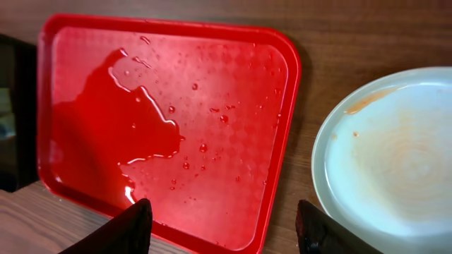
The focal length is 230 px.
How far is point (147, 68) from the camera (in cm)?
31.9
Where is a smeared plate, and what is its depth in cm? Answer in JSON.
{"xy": [382, 152], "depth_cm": 23.5}
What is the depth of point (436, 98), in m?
0.214
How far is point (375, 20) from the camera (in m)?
0.229
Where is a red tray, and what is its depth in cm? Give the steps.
Location: (167, 94)
Endpoints: (156, 235), (172, 21)
Apparent size = √((172 − 156)² + (235 − 21)²) = 215 px
Actual size ≈ 29.9 cm
Depth = focal length × actual size / apparent size = 230 × 29.9 / 215 = 32.0 cm
